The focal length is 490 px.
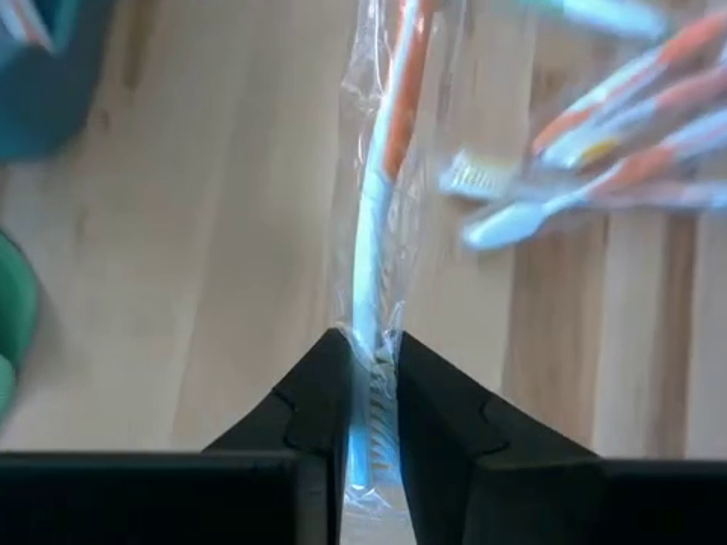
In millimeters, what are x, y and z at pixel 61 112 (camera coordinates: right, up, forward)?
(-114, 60, 176)

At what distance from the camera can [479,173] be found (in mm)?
226

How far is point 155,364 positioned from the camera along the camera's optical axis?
19.4cm

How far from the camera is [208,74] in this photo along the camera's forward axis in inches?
8.41

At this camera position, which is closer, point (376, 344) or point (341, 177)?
point (376, 344)

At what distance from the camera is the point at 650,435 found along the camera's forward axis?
225mm

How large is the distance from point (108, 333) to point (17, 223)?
0.060 metres

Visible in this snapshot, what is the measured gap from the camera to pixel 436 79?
0.232 meters

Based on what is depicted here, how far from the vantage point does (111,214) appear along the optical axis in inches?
7.81

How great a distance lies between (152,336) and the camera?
195 millimetres

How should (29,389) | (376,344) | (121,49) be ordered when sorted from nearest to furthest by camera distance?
(376,344) < (29,389) < (121,49)

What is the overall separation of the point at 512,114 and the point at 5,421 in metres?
0.255

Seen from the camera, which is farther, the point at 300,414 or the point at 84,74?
the point at 84,74

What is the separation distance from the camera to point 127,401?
0.622 feet

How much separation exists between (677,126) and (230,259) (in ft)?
0.714

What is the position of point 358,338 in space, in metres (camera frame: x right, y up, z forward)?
(-0.001, -0.013, 0.097)

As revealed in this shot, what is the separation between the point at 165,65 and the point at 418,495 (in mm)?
207
